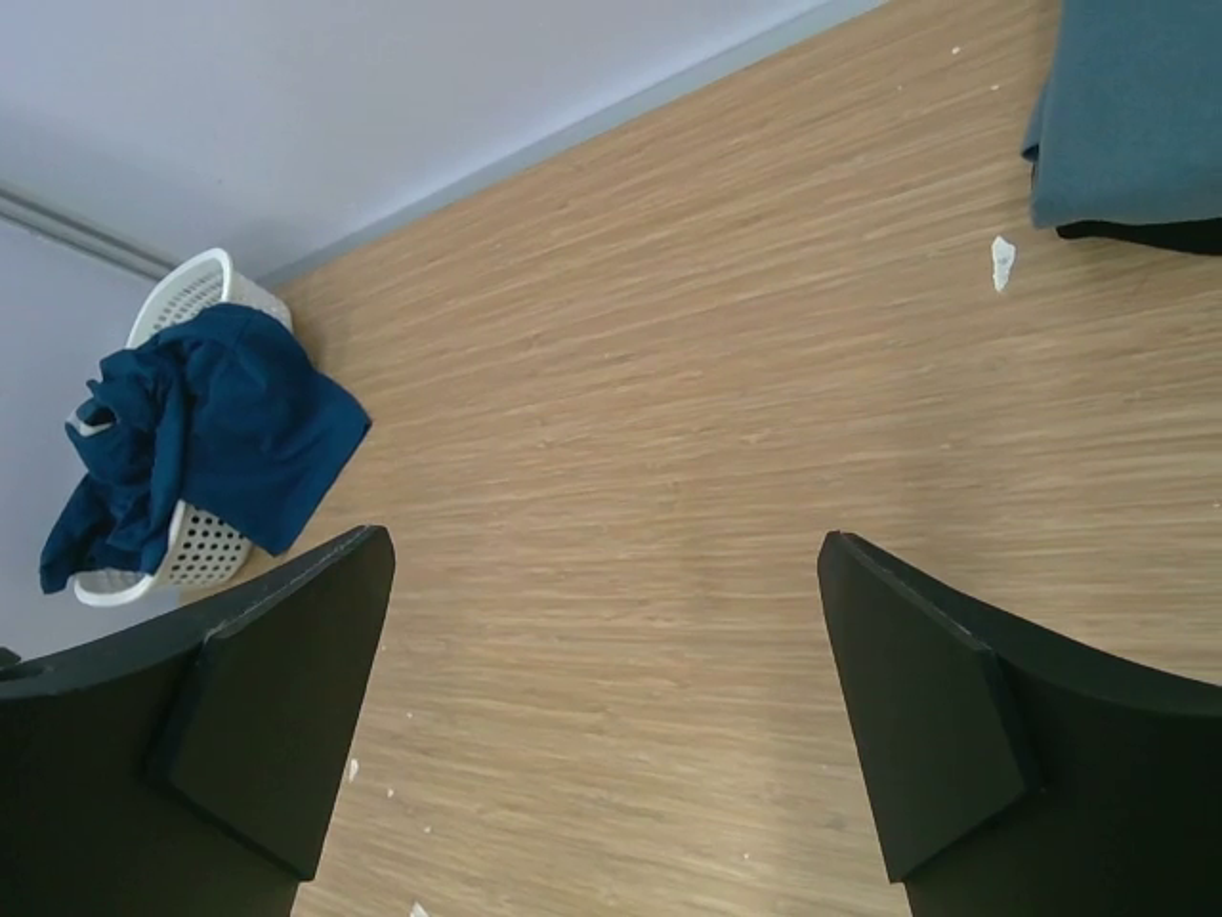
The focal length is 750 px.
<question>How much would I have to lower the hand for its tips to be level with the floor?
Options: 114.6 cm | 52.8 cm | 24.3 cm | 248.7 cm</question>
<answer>24.3 cm</answer>
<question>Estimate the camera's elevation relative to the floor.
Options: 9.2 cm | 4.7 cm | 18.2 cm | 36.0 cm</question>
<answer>36.0 cm</answer>
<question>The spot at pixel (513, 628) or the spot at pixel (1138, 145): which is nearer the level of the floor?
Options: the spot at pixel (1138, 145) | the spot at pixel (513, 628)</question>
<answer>the spot at pixel (513, 628)</answer>
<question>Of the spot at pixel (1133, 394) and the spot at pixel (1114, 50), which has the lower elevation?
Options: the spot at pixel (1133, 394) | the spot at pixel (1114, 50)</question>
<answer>the spot at pixel (1133, 394)</answer>
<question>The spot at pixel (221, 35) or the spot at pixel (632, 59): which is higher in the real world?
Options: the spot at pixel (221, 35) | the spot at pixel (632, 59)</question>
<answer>the spot at pixel (221, 35)</answer>
